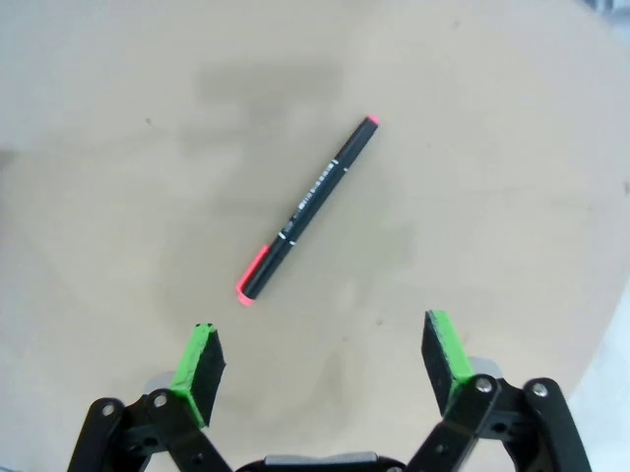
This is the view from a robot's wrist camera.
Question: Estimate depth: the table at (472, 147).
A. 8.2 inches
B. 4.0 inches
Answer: A

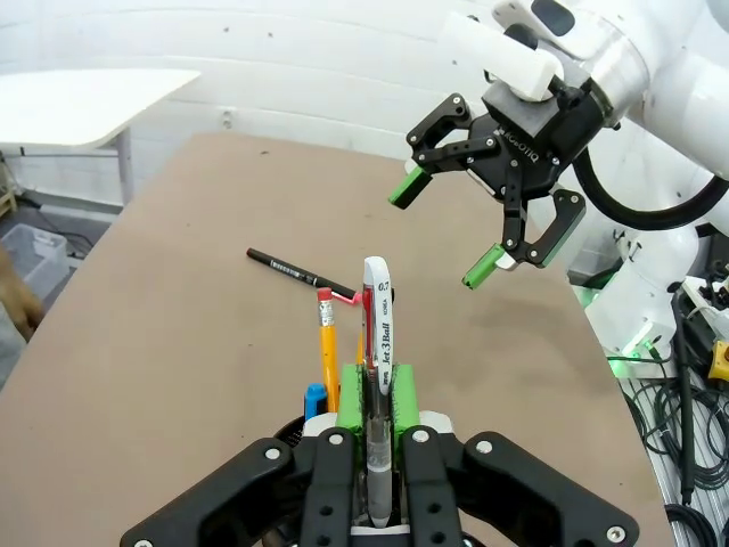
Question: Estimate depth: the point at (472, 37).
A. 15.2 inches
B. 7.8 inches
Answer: B

